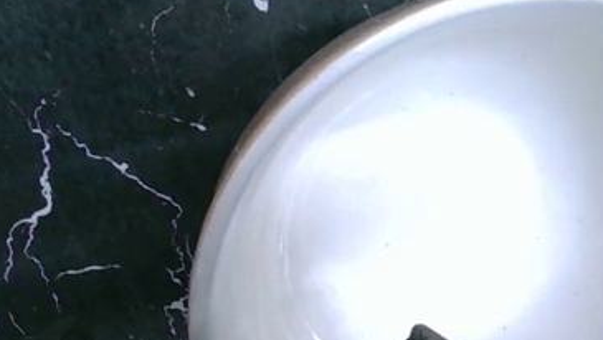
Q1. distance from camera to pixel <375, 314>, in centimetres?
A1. Estimated at 16.6 centimetres.

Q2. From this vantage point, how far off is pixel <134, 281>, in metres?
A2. The camera is 0.185 metres from pixel <134, 281>.

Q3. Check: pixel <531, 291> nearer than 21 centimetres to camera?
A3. yes

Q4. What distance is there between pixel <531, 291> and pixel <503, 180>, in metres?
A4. Close to 0.028 metres.

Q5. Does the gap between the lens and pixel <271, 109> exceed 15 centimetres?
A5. no

